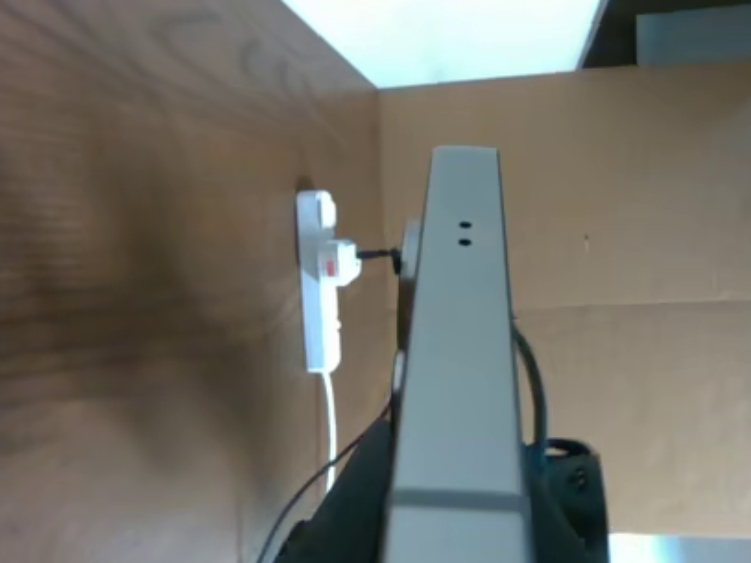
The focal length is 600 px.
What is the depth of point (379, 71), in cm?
97.2
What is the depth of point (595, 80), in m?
1.026
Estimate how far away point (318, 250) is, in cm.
66.2
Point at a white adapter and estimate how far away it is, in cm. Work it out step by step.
Pixel: (329, 264)
Endpoints: (325, 193), (336, 366)
Span in the image = sqrt((336 - 325)^2 + (366 - 193)^2) = 173 px
True span ≈ 20.5 cm
Depth = focal length * true span / span in the image = 600 * 20.5 / 173 = 71.1 cm
